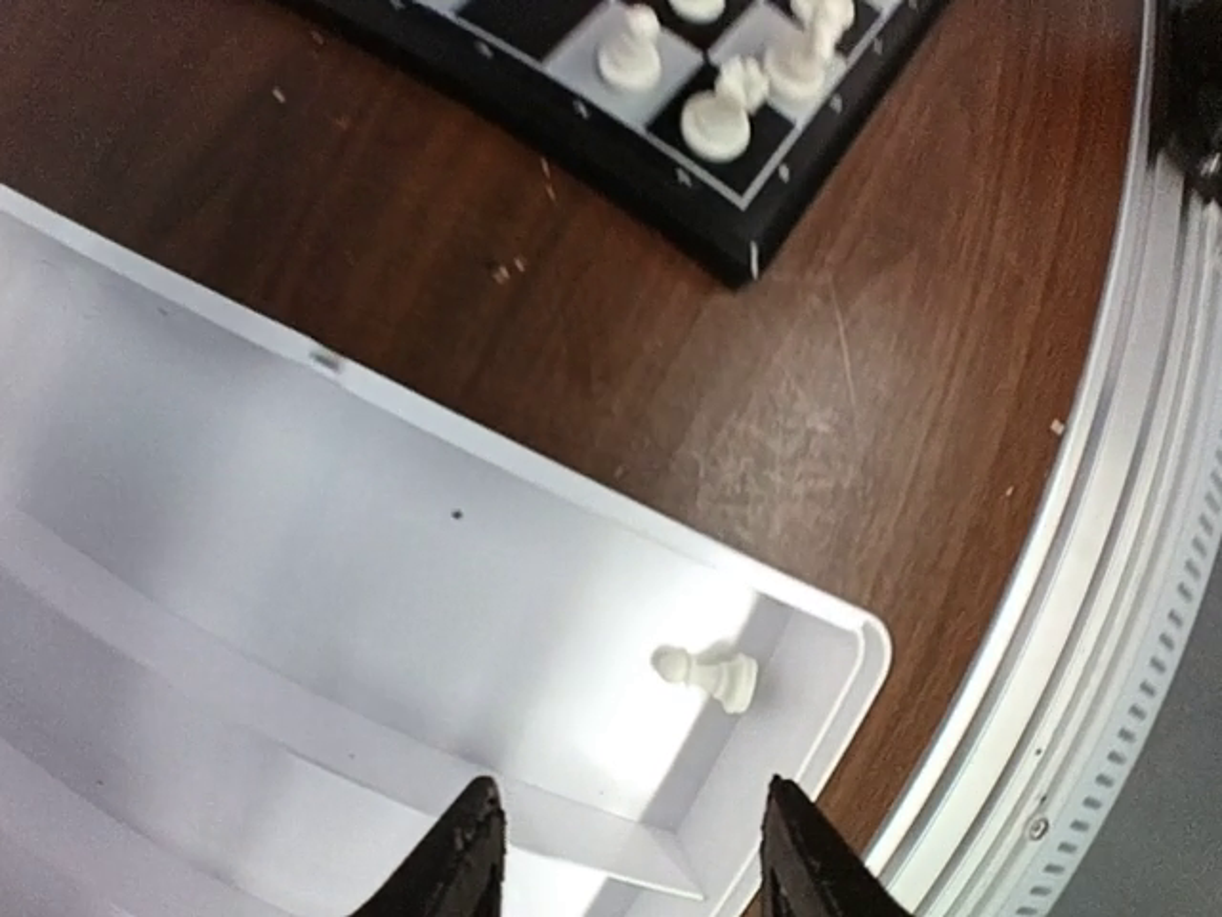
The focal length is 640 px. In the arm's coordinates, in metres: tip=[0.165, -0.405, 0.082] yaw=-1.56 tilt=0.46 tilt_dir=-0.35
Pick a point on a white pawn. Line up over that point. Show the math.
White pawn: at (728, 679)
Going straight down, the gripper lands at: (589, 681)
Error right in the picture ≈ 0.036 m
Error up in the picture ≈ 0.001 m
Picture right, in the arm's axes = (cos(yaw), sin(yaw)) = (cos(-1.56), sin(-1.56)) = (0.011, -1.000)
Picture up, in the arm's axes = (-sin(yaw), cos(yaw)) = (1.000, 0.011)
Move = error right × picture right + error up × picture up = 0.036 × (0.011, -1.000) + 0.001 × (1.000, 0.011) = (0.001, -0.036) m
Goal = tip + move = (0.165, -0.405) + (0.001, -0.036) = (0.166, -0.441) m
Length of the move = √(0.001² + (-0.036)²) = 0.036 m
Lined up before moving (within 0.02 m)? 0.036 ≥ 0.02, so no
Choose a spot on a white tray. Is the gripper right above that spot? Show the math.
White tray: at (302, 602)
Going straight down, the gripper lands at: (589, 681)
Error right in the picture ≈ -0.075 m
Error up in the picture ≈ 0.021 m
Picture right, in the arm's axes = (cos(yaw), sin(yaw)) = (cos(-1.56), sin(-1.56)) = (0.011, -1.000)
Picture up, in the arm's axes = (-sin(yaw), cos(yaw)) = (1.000, 0.011)
Move = error right × picture right + error up × picture up = -0.075 × (0.011, -1.000) + 0.021 × (1.000, 0.011) = (0.020, 0.075) m
Goal = tip + move = (0.165, -0.405) + (0.020, 0.075) = (0.185, -0.330) m
Length of the move = √(0.020² + 0.075²) = 0.078 m
Lined up (within 0.02 m)? 0.078 ≥ 0.02, so no
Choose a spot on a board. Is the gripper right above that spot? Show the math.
Board: at (516, 58)
Going straight down, the gripper lands at: (589, 681)
Error right in the picture ≈ -0.022 m
Error up in the picture ≈ 0.161 m
Picture right, in the arm's axes = (cos(yaw), sin(yaw)) = (cos(-1.56), sin(-1.56)) = (0.011, -1.000)
Picture up, in the arm's axes = (-sin(yaw), cos(yaw)) = (1.000, 0.011)
Move = error right × picture right + error up × picture up = -0.022 × (0.011, -1.000) + 0.161 × (1.000, 0.011) = (0.161, 0.024) m
Goal = tip + move = (0.165, -0.405) + (0.161, 0.024) = (0.326, -0.381) m
Length of the move = √(0.161² + 0.024²) = 0.163 m
Lined up (within 0.02 m)? 0.163 ≥ 0.02, so no
